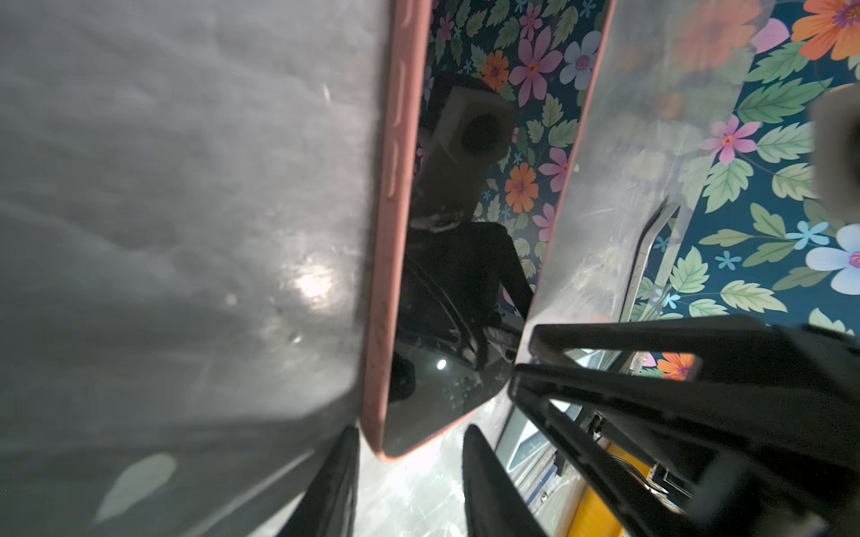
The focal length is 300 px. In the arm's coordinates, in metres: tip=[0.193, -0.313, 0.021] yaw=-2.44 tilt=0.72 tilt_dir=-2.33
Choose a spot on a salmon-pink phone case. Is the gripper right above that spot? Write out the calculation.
Salmon-pink phone case: at (410, 32)
Going straight down, the gripper lands at: (397, 431)
Gap right in the image ≈ 0.006 m
Gap up in the image ≈ 0.103 m
Image right, in the arm's axes = (cos(yaw), sin(yaw)) = (cos(-2.44), sin(-2.44)) = (-0.764, -0.645)
Image up, in the arm's axes = (-sin(yaw), cos(yaw)) = (0.645, -0.764)
Move = gap right * image right + gap up * image up = 0.006 * (-0.764, -0.645) + 0.103 * (0.645, -0.764) = (0.062, -0.083) m
New position = tip + move = (0.193, -0.313) + (0.062, -0.083) = (0.255, -0.396) m
Distance to move = sqrt(0.062^2 + (-0.083)^2) = 0.104 m
Lined up (within 0.02 m)? 0.104 >= 0.02, so no
